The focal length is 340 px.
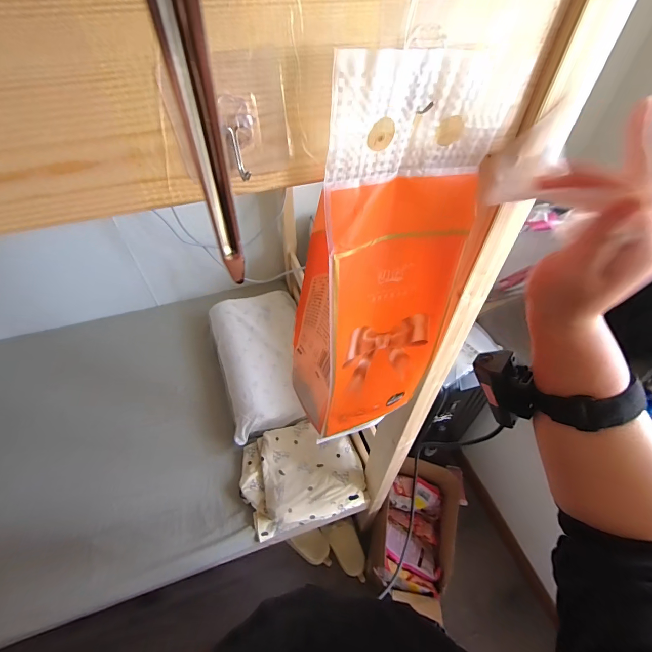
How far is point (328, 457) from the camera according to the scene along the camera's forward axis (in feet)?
2.960

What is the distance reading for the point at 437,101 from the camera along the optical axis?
191 mm

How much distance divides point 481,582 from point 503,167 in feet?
4.255

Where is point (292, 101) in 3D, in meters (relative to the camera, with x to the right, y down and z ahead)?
(-0.017, -0.113, 0.174)

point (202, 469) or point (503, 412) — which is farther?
point (202, 469)

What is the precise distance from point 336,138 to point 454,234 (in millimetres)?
120

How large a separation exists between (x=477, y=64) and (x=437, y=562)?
1.204m

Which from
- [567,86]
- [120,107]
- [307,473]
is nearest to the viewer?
[120,107]

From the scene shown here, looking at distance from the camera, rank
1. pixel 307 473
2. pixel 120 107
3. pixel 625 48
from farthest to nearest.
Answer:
pixel 625 48 → pixel 307 473 → pixel 120 107

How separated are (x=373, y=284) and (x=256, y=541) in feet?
2.637

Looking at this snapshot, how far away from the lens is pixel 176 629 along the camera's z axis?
1.041m

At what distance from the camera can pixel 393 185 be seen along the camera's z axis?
0.219 meters

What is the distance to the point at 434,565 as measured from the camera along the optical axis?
0.993 meters

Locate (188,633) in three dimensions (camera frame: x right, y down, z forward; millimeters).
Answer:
(-417, 931, 1044)

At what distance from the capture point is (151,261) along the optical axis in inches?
47.67

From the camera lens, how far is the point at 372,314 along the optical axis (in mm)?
282

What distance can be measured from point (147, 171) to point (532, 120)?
0.773 ft

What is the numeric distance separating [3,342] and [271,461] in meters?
1.013

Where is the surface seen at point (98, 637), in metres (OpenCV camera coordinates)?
(-0.643, 0.882, 0.975)

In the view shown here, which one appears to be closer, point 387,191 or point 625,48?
point 387,191

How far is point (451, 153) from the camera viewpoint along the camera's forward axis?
220 mm

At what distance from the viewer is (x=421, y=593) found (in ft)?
2.985

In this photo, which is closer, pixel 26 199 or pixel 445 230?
pixel 26 199
